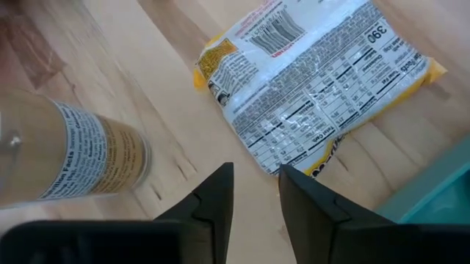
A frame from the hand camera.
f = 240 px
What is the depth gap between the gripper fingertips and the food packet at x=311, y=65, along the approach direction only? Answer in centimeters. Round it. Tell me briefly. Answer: About 5 centimeters along the axis.
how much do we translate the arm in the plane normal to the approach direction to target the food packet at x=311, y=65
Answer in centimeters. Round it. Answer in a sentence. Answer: The move is 3 centimeters right and 4 centimeters up.
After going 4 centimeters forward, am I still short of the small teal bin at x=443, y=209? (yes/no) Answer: no
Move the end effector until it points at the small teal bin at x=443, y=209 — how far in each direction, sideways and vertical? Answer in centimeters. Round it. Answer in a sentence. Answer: Correction is 12 centimeters right and 4 centimeters down.
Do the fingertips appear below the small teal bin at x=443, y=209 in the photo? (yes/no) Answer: No.
